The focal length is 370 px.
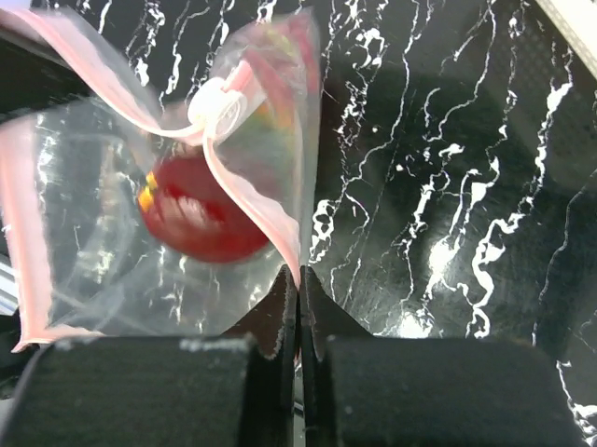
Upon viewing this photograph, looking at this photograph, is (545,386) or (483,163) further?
(483,163)

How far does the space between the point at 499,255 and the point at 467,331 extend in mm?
81

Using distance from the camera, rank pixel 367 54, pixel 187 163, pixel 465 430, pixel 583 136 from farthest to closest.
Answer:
pixel 367 54 > pixel 583 136 > pixel 187 163 > pixel 465 430

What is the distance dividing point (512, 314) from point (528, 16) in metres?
0.286

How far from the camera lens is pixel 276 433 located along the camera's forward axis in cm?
6.7

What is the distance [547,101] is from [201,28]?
1.302 feet

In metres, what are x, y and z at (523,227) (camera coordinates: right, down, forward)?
(0.211, 0.000, 0.345)

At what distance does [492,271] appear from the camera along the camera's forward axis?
1.158ft

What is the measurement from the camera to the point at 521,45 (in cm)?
34.6

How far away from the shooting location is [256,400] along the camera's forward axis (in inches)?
1.82

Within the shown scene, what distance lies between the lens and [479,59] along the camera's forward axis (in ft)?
1.172

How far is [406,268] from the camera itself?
1.241 feet

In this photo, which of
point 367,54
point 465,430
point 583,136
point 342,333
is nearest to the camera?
point 465,430

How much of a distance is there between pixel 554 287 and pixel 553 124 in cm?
15.3

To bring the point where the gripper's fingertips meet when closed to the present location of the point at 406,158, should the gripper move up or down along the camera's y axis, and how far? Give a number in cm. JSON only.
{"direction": "up", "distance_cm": 9.1}

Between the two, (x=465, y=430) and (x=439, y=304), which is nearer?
(x=465, y=430)

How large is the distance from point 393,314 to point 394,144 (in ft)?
0.584

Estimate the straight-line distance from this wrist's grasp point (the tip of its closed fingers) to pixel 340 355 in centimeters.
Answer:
11.5

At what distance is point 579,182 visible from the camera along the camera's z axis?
0.331 meters

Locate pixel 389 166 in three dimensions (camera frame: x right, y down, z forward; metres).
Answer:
(0.092, -0.064, 0.384)

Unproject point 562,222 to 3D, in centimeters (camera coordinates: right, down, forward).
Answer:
(24.1, -0.5, 33.5)

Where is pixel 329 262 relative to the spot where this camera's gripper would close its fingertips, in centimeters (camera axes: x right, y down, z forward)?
(3.2, 1.9, 25.4)

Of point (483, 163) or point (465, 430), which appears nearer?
point (465, 430)

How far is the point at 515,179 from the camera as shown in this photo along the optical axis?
1.139 ft

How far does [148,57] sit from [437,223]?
421 mm

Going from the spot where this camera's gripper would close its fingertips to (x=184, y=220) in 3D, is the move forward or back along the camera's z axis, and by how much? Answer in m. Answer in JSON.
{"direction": "forward", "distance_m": 0.056}

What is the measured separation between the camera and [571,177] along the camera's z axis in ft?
1.093
